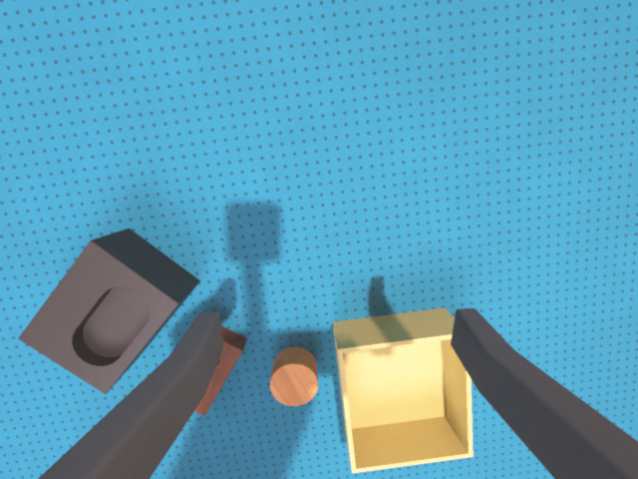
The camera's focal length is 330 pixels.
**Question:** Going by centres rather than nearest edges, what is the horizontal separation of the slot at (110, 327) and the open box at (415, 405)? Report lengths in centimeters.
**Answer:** 24 centimeters.

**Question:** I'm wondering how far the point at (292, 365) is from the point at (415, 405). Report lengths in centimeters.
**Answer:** 13 centimeters.

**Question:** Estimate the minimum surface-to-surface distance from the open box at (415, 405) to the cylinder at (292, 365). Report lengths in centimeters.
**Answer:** 2 centimeters.

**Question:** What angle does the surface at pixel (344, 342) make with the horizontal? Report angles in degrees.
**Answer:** 90 degrees.

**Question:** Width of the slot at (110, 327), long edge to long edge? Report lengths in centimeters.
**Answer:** 4 centimeters.

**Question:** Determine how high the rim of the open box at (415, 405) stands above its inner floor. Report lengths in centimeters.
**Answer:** 4 centimeters.

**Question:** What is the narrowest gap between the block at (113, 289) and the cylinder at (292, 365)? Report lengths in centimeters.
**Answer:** 10 centimeters.

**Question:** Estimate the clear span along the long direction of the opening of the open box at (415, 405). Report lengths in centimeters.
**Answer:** 11 centimeters.

